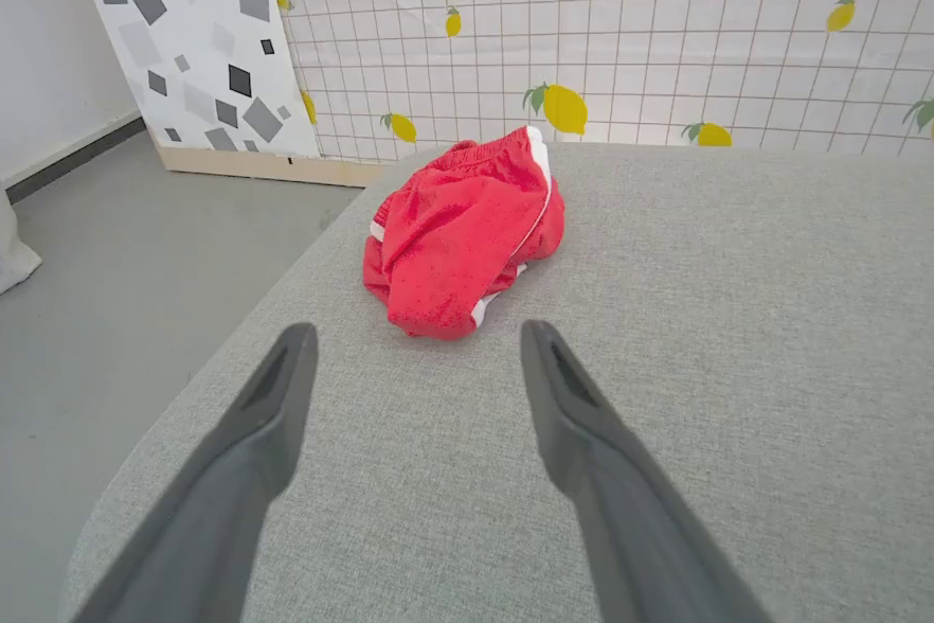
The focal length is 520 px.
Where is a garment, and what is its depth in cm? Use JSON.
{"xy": [459, 242], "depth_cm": 29.7}
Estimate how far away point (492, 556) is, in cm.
21.7
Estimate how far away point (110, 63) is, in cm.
173.4
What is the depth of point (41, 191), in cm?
163.9
